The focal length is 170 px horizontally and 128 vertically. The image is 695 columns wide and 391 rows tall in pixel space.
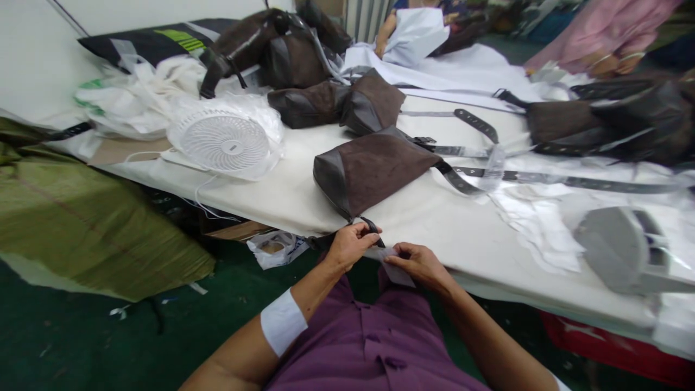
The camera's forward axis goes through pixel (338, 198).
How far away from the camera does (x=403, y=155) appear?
1.290 feet

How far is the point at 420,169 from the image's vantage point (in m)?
0.425

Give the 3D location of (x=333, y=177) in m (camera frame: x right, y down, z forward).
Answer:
(-0.010, -0.058, 0.360)

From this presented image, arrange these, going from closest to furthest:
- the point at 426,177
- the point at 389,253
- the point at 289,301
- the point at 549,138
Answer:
the point at 289,301
the point at 389,253
the point at 426,177
the point at 549,138

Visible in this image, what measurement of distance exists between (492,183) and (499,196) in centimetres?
5.3

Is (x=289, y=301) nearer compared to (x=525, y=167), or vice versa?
(x=289, y=301)

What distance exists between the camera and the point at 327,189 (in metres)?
0.362

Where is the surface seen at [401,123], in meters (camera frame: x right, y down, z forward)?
(0.252, -0.389, 0.671)

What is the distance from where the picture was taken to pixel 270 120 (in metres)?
0.494

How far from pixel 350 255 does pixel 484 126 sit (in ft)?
2.627

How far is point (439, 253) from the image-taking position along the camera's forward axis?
15.01 inches

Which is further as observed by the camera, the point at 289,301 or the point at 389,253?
the point at 389,253

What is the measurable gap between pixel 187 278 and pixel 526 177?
162.7cm

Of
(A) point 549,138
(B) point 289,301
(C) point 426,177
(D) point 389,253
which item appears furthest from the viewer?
(A) point 549,138

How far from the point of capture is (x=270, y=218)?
1.451 ft

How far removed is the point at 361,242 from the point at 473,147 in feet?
1.818

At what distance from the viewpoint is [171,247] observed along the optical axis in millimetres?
800

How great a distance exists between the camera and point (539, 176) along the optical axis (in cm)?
49.7

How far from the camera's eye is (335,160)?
365 mm

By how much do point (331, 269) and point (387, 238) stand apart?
0.168m

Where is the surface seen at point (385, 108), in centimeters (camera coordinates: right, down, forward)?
(15.1, -37.5, 53.8)

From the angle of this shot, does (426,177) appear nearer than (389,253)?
No

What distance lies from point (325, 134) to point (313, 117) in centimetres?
8.1
